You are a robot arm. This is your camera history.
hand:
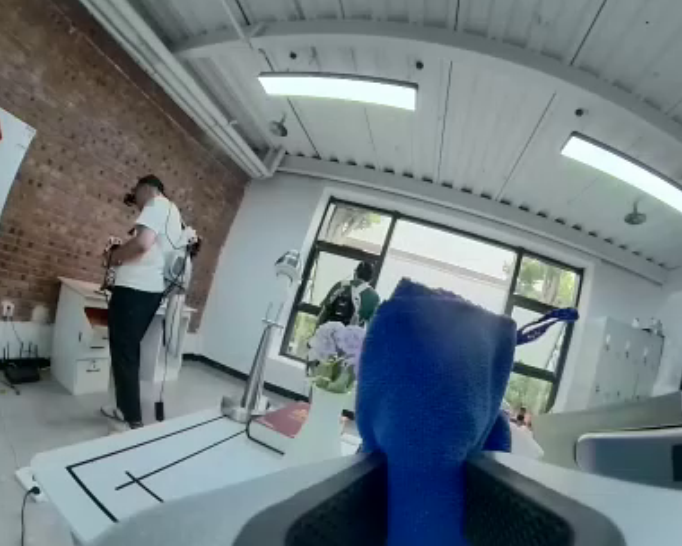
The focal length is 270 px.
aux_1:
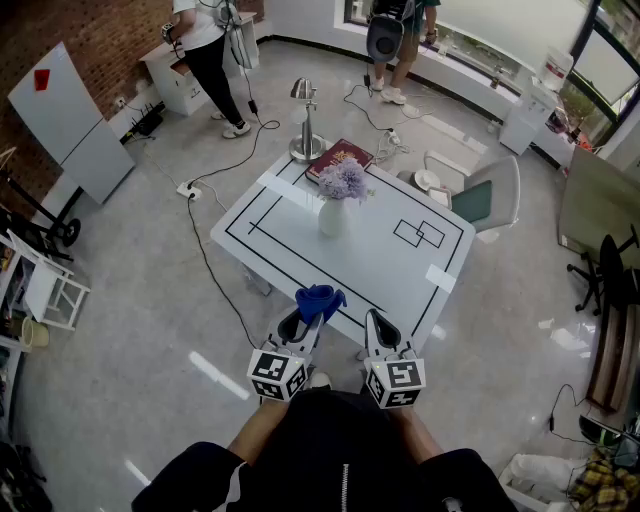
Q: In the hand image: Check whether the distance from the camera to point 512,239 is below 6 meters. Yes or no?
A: yes
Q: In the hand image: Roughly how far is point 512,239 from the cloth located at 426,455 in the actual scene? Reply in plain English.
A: The 3D distance between point 512,239 and the cloth located at 426,455 comes to 3.59 meters.
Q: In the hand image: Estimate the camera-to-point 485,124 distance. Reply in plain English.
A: The range from the camera to point 485,124 is 2.02 meters.
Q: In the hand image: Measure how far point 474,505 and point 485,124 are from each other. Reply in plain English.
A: The straight-line distance between point 474,505 and point 485,124 is 2.65 meters.
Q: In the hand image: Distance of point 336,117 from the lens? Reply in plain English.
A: Relative to the camera, point 336,117 sits at a depth of 2.76 meters.
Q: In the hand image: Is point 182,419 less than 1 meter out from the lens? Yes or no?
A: yes
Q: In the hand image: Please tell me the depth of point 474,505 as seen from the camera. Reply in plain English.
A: Relative to the camera, point 474,505 sits at a depth of 0.06 meters.
